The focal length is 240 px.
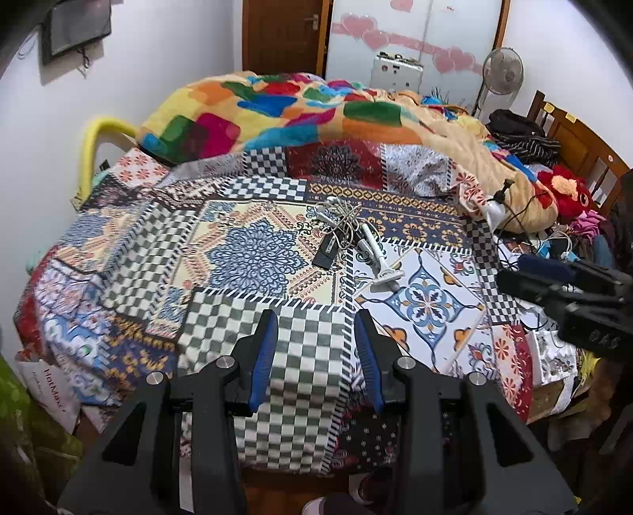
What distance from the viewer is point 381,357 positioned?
83 millimetres

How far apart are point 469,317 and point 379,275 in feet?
0.471

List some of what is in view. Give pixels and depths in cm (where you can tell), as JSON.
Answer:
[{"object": "patchwork cover", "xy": [253, 253], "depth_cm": 31.9}, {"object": "bright multicoloured blanket", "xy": [285, 106], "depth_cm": 59.4}, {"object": "white lamp", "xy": [496, 209], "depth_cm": 40.8}, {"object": "wooden door", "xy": [285, 35]}, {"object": "white clip-stand", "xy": [377, 253], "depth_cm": 30.5}, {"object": "fan", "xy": [503, 71]}]

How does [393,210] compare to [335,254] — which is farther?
[393,210]

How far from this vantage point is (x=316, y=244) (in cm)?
33.5

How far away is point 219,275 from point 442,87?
228.6 centimetres

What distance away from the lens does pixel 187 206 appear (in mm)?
378

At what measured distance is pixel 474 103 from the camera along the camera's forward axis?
60.41 inches

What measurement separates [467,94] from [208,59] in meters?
2.339

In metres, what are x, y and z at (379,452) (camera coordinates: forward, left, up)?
(0.234, -0.083, -0.259)

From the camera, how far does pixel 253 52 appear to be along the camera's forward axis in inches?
74.83

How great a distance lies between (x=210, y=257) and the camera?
1.025 feet

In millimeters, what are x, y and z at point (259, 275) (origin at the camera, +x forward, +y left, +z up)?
(298, 72, -25)

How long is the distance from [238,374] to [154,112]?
0.845 meters

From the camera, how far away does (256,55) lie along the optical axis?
6.324 feet

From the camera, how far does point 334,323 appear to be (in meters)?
0.267

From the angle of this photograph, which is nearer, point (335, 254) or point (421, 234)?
point (335, 254)

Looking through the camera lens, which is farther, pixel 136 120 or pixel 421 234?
pixel 136 120
